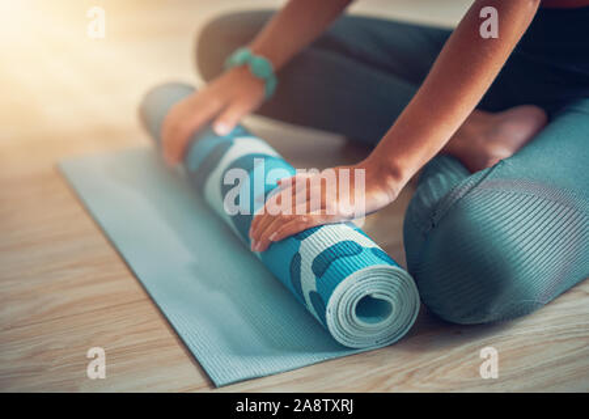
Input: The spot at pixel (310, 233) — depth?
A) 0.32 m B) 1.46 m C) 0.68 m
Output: B
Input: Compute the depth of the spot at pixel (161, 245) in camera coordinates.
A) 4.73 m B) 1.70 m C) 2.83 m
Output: B
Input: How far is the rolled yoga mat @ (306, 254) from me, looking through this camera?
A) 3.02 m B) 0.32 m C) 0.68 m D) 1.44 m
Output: D
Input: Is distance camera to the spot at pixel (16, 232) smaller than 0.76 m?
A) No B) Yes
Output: A
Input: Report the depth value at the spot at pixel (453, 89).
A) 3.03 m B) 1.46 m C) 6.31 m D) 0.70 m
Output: B
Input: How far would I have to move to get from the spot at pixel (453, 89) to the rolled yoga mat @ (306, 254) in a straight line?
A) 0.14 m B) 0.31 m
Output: B
